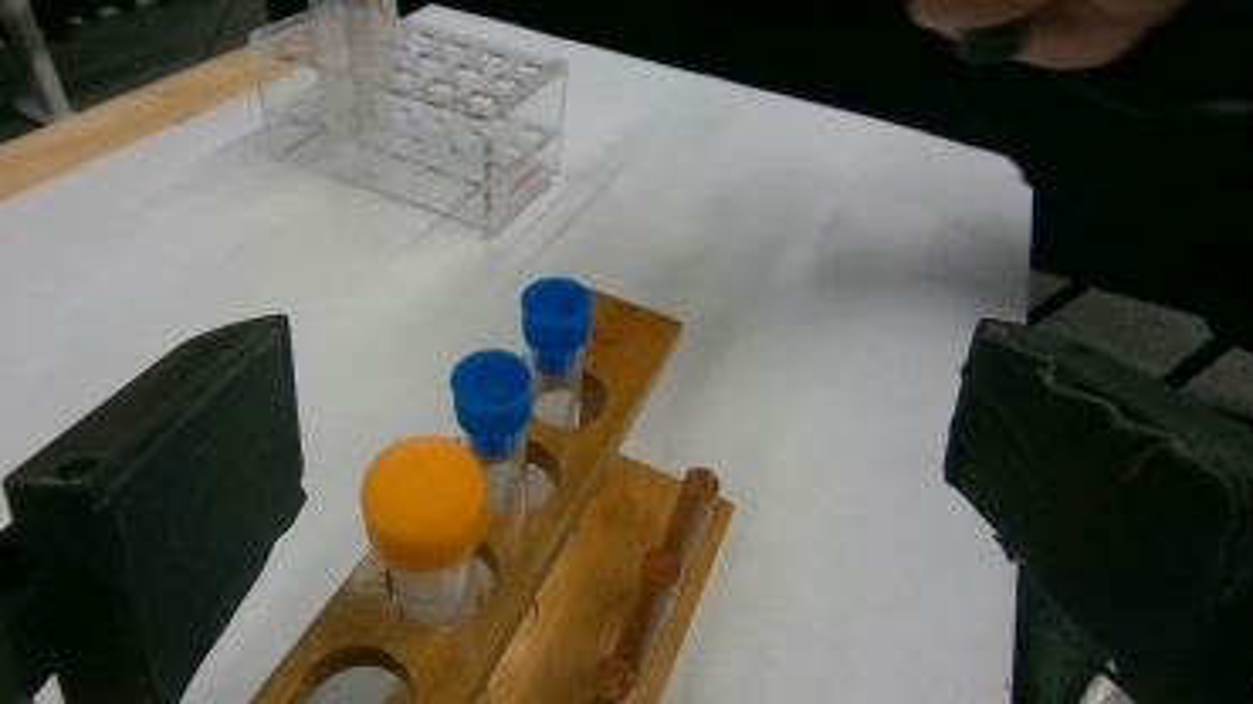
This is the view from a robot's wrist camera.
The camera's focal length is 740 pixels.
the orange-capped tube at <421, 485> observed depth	12.1 centimeters
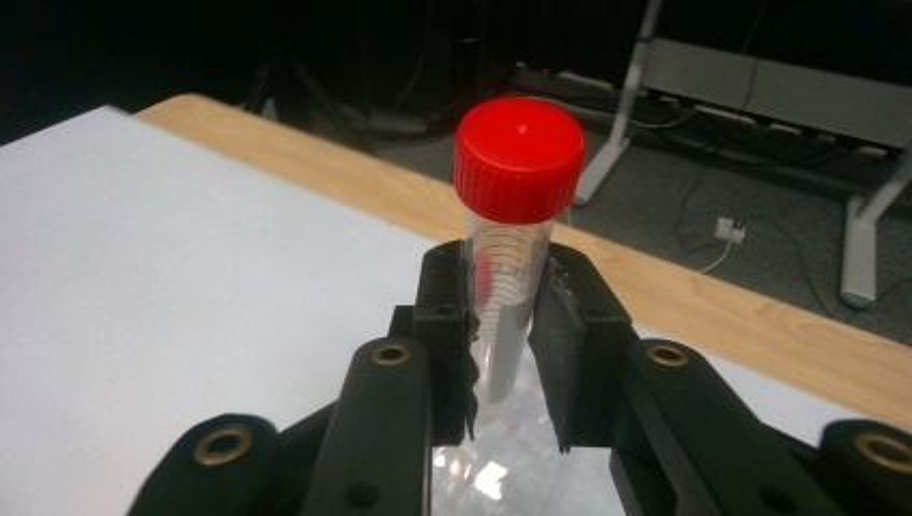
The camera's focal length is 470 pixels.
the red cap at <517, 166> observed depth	5.7 centimeters
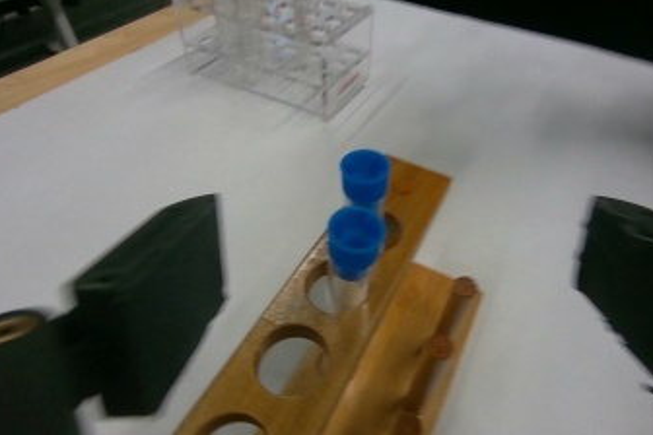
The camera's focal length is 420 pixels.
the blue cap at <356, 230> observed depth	12.2 centimeters
